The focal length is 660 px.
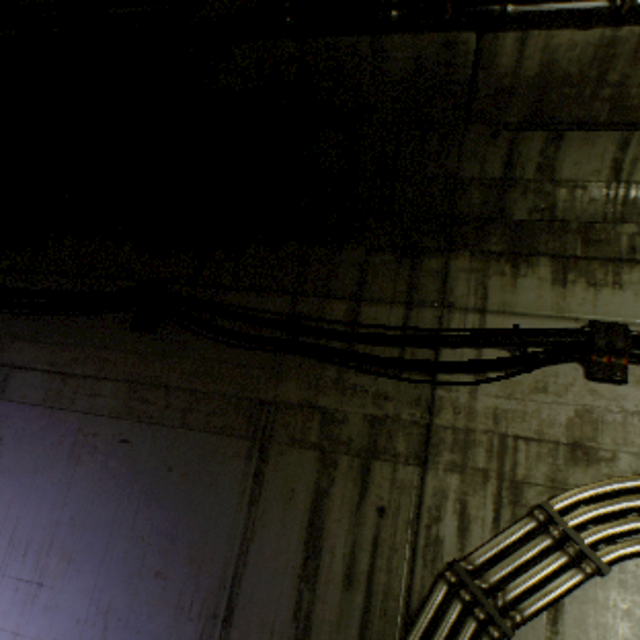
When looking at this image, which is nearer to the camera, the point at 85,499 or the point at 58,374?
the point at 85,499

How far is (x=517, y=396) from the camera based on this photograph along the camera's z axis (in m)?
4.31

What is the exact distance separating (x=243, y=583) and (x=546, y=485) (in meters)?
1.84

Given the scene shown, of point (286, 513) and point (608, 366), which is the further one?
point (608, 366)

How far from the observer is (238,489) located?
4.12 m

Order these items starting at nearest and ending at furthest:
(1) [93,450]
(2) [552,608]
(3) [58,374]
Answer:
(2) [552,608] → (1) [93,450] → (3) [58,374]

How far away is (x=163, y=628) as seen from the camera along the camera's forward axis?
146 inches

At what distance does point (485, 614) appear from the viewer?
3.64 meters

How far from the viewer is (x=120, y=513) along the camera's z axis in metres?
4.07

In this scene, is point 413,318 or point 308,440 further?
point 413,318

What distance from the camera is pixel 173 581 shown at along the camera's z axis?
385 cm

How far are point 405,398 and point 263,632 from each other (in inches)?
66.0

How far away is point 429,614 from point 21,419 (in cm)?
300

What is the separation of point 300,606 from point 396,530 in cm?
72

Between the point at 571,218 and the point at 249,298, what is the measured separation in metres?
2.22

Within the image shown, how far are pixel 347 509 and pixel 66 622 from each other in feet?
6.19

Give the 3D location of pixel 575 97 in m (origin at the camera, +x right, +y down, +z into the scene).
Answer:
(1.48, -1.33, 4.51)

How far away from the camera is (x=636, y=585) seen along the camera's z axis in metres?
3.76

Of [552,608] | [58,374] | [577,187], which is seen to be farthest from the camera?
[577,187]

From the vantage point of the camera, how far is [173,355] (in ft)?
15.2

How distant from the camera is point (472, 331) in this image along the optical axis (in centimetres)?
450

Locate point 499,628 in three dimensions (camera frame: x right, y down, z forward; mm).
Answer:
(903, 1636, 3600)

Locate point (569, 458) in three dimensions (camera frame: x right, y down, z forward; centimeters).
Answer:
(138, 82, 411)
